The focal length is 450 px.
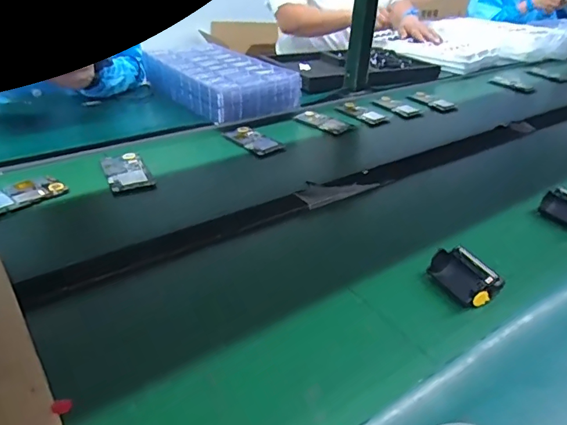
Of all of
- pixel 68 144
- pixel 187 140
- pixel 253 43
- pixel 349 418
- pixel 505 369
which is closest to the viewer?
pixel 349 418

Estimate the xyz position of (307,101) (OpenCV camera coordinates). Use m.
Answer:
(0.056, -0.260, 1.065)

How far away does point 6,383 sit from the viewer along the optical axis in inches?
15.52

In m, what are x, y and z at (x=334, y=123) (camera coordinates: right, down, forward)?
(0.105, -0.184, 0.937)

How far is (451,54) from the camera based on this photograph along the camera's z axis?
1.438 metres

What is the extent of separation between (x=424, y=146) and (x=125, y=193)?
66.9cm

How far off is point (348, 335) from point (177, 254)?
25.5 centimetres

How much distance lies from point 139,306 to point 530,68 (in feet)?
4.503

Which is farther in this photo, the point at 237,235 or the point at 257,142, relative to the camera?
the point at 257,142

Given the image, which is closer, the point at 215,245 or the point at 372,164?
the point at 215,245

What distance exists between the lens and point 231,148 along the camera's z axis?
81.5 cm

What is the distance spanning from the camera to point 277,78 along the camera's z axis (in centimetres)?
93.8

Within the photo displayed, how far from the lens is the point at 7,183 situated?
669 mm

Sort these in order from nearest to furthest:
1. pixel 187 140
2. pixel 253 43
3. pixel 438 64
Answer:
1. pixel 187 140
2. pixel 438 64
3. pixel 253 43

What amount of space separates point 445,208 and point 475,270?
1.469 feet

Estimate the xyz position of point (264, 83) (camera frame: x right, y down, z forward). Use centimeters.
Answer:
(-4.0, -26.3, 92.4)

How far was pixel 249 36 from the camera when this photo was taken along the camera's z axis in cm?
221.7

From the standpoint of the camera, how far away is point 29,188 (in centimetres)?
66.2

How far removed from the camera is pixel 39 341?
0.440 meters

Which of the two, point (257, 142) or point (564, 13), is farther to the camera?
point (564, 13)

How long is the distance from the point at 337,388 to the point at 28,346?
294mm

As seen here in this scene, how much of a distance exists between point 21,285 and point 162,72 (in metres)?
0.643

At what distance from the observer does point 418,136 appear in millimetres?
1029
